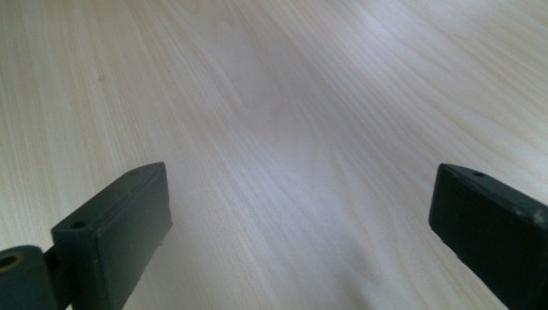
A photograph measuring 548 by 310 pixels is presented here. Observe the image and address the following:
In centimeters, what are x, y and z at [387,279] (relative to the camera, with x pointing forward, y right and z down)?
(13.9, 5.6, 6.2)

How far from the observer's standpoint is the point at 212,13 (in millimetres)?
238

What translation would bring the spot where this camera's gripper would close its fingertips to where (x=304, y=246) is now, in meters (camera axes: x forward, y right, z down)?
(0.034, 0.007, 0.041)

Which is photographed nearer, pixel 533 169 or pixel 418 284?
pixel 418 284

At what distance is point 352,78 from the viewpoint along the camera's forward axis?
202 millimetres

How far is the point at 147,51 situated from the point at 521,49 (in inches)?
11.33

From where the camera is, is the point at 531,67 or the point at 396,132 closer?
the point at 396,132

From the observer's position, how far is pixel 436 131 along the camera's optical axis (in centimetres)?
18.0

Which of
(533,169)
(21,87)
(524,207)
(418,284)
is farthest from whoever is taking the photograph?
(21,87)

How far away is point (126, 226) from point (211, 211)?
0.291 ft

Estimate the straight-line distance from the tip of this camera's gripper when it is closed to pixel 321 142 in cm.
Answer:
6.9

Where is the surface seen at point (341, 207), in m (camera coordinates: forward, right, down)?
(0.156, 0.038, 0.029)

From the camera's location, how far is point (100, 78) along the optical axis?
0.203m

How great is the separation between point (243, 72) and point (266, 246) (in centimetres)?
12.3

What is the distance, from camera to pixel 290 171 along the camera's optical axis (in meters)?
0.167

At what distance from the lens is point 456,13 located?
23.6cm

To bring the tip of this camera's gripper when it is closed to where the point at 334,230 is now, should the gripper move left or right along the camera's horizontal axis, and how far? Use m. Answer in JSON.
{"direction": "right", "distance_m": 0.024}

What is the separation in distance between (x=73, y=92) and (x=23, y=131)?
3.9 centimetres

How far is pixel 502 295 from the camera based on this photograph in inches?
2.79

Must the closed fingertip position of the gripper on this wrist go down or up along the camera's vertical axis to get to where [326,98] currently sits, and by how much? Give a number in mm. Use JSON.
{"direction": "up", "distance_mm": 45}

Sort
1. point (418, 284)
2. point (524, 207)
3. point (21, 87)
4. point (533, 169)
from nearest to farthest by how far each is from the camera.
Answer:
1. point (524, 207)
2. point (418, 284)
3. point (533, 169)
4. point (21, 87)

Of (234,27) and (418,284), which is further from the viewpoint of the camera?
(234,27)

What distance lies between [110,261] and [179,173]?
4.22 inches

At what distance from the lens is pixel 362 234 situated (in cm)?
14.9

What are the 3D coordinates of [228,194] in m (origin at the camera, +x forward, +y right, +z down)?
(0.160, -0.026, 0.023)

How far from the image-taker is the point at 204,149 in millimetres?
174

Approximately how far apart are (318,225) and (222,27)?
17.4cm
